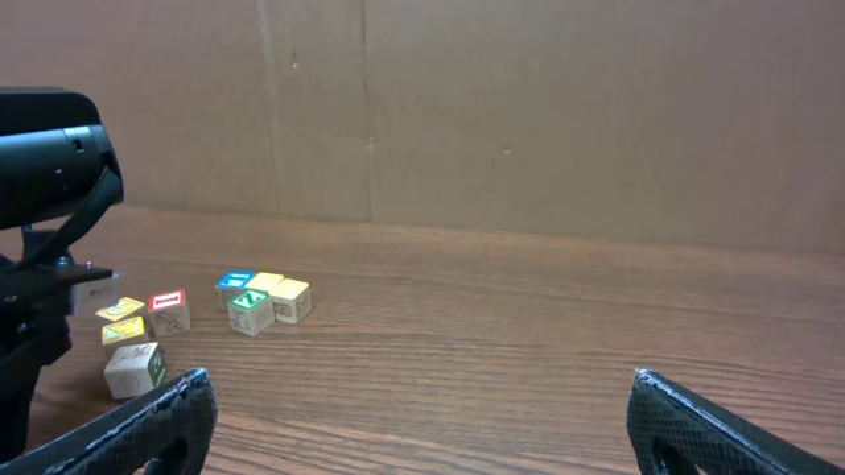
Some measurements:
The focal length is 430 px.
To grasp the pale block at (168, 304), the jaws have to slide left.
The small wooden block at (251, 318) lies ahead of the gripper tips, along the gripper axis, by 25.7 cm.
To reach the small wooden block at (251, 318), the hand has to go left.
To be level with the yellow block at (127, 329), the gripper must still advance 22.5 cm.
